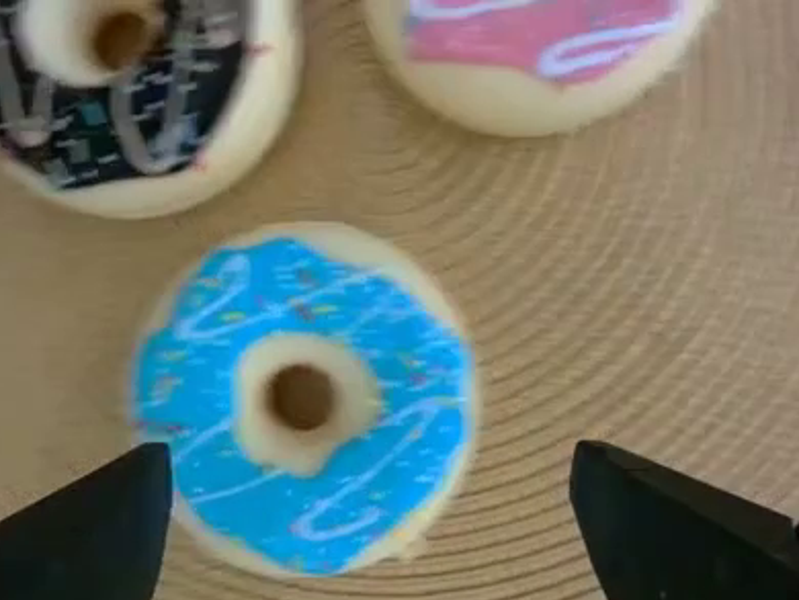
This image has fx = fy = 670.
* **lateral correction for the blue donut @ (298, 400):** left
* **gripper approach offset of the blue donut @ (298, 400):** 51 millimeters
